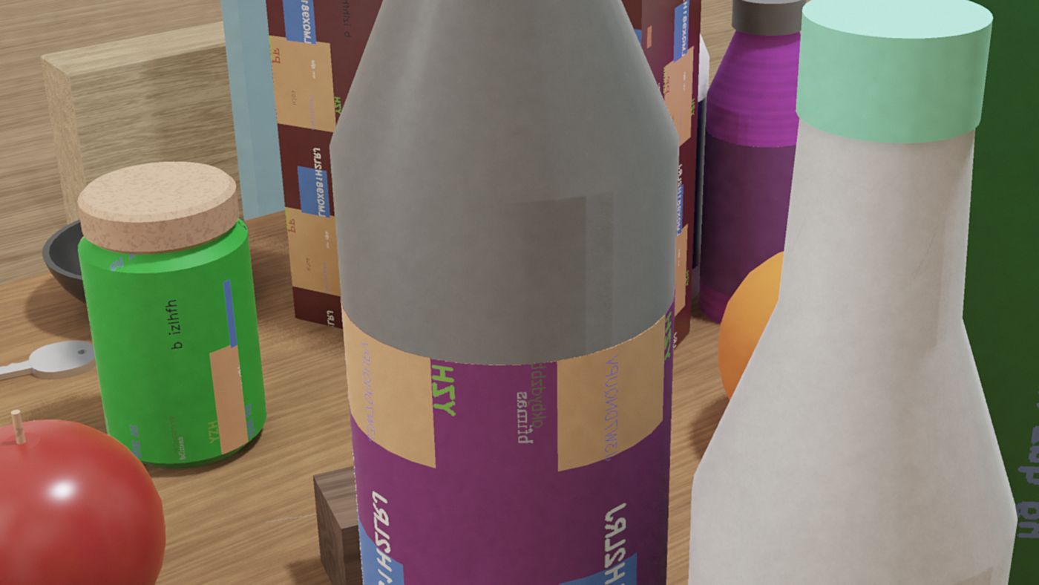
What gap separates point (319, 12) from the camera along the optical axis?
59.1cm

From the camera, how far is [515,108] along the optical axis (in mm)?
289

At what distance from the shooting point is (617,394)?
317mm

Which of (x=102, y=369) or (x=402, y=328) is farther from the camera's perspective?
(x=102, y=369)

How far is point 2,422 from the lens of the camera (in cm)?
58.5

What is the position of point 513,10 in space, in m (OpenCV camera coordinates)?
(-0.001, -0.055, 0.288)

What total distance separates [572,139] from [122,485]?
213mm

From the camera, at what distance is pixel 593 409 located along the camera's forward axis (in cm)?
31.4

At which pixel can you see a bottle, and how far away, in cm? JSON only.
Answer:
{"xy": [749, 148], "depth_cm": 61.0}

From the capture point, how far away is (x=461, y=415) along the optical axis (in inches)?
12.25

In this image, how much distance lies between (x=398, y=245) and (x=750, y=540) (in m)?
0.093

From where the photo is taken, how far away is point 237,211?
535 mm

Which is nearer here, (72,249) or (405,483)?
(405,483)

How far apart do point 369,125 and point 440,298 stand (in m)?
0.038

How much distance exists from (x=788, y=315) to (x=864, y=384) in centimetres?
1.8

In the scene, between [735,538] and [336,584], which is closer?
[735,538]

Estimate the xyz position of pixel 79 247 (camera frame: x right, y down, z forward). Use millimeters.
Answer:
(-157, -16, 530)

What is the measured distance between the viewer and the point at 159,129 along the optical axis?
236.5 centimetres

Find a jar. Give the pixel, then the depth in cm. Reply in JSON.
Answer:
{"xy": [172, 312], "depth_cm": 51.9}
